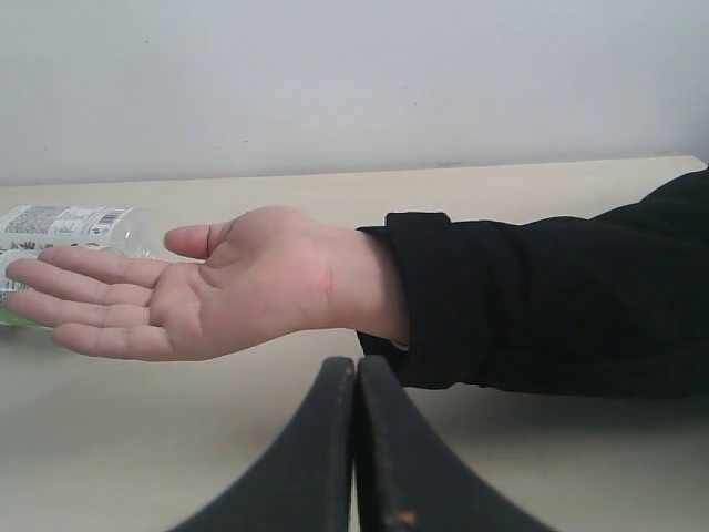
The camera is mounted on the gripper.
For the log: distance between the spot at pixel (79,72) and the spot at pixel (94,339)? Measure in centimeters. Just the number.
46.6
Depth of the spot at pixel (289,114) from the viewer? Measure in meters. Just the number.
0.640
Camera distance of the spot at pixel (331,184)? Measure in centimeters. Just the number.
64.6
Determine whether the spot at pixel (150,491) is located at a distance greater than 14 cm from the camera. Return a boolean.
True
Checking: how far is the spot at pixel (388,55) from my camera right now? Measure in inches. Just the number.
23.7
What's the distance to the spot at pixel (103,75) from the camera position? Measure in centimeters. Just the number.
60.9
